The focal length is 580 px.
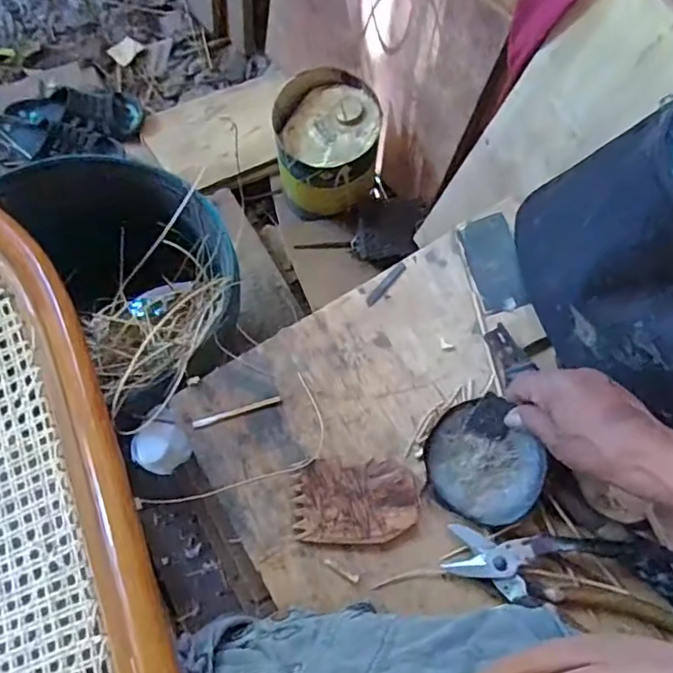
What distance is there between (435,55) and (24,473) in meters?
0.745

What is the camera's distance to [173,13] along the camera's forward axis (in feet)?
4.334

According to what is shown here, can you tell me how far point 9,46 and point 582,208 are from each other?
138.8 cm

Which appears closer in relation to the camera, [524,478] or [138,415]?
[524,478]

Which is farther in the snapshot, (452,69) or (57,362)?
(452,69)

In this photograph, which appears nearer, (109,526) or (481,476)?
(109,526)

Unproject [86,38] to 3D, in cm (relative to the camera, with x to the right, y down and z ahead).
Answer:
(-56.4, -67.2, 130.6)

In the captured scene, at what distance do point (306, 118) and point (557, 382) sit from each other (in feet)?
2.079

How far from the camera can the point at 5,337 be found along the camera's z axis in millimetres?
473

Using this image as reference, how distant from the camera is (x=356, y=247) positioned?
3.150ft

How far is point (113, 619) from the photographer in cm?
39.2

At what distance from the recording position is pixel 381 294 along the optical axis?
1.833 feet

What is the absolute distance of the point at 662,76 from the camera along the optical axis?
47.6cm

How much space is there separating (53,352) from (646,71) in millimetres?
537

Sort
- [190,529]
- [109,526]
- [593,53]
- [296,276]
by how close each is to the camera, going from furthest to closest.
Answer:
[296,276]
[190,529]
[593,53]
[109,526]

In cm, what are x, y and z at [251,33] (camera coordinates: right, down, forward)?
(-18.7, -66.3, 126.6)

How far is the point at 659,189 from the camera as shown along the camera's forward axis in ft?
1.270

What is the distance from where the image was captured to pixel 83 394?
17.62 inches

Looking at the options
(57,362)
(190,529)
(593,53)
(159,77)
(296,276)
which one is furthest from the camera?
(159,77)

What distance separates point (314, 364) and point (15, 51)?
1.245 m

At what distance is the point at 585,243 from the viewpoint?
0.448 metres

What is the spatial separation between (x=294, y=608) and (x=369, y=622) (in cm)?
7.1

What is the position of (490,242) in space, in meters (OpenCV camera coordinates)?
(0.151, -0.092, 0.567)
